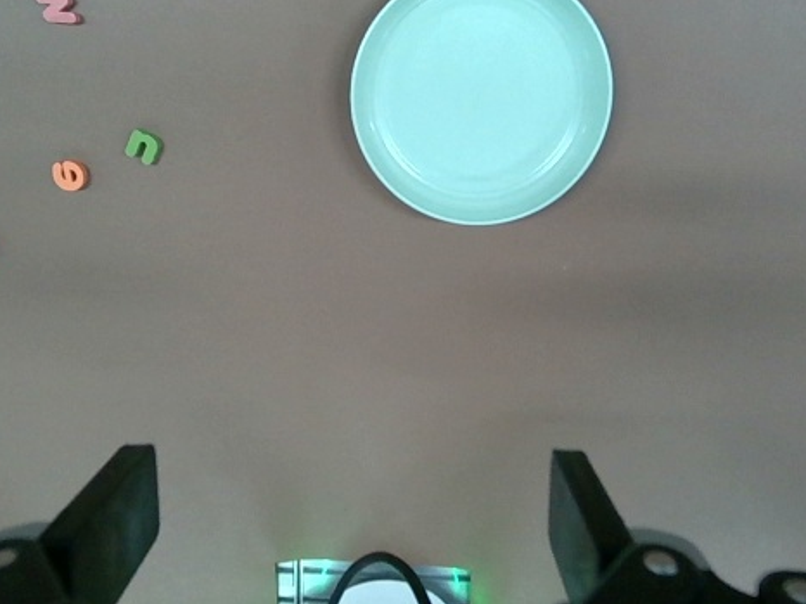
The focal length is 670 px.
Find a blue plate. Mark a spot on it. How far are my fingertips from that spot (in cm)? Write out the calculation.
Where the fingertips would meet: pixel (359, 464), depth ≈ 16.4 cm
Blue plate: pixel (481, 89), depth ≈ 52.7 cm
Ahead = object depth - fingertip depth = 52.7 - 16.4 = 36.3 cm
Right of the fingertips ≈ 7.2 cm
Down from the fingertips ≈ -16.3 cm
Total distance = √(ahead² + right² + down²) = √(36.3² + 7.2² + (-16.3)²) = 40.4 cm
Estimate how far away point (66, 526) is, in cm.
11.6
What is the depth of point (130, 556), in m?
0.14
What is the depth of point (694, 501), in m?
0.65
